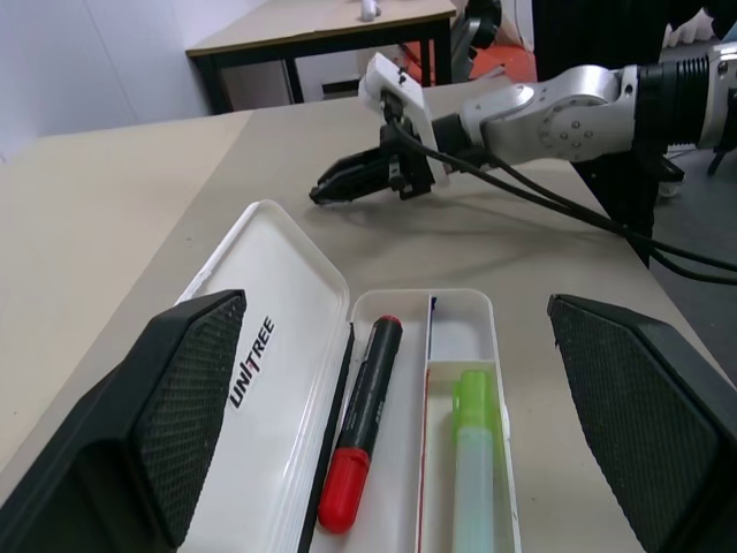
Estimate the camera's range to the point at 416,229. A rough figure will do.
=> 38 cm from the camera.
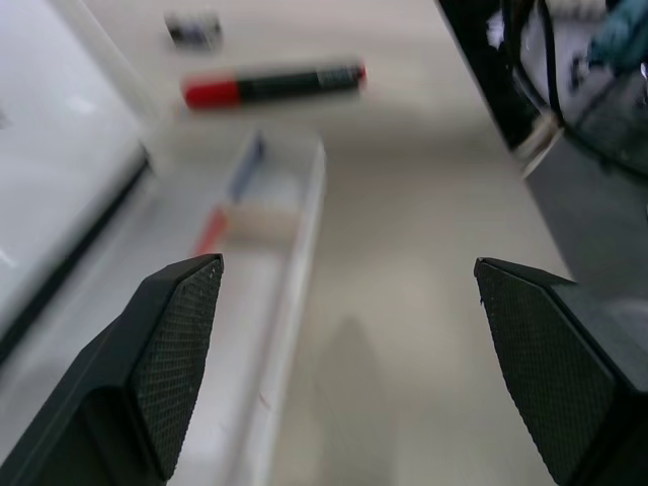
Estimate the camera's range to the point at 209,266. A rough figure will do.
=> 9 cm from the camera.
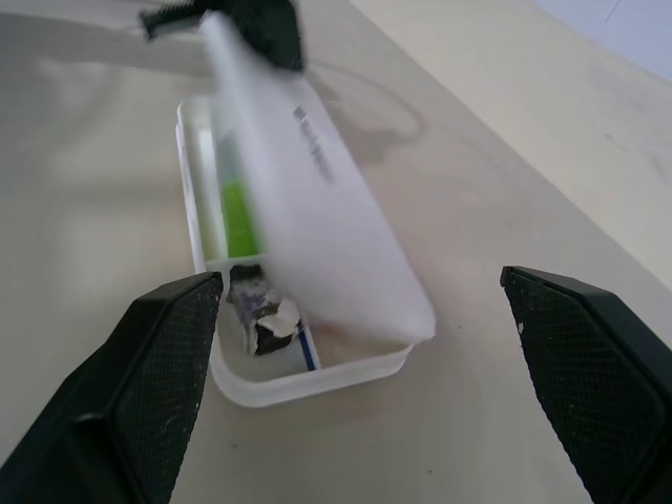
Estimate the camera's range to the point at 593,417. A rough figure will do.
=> 7 cm from the camera.
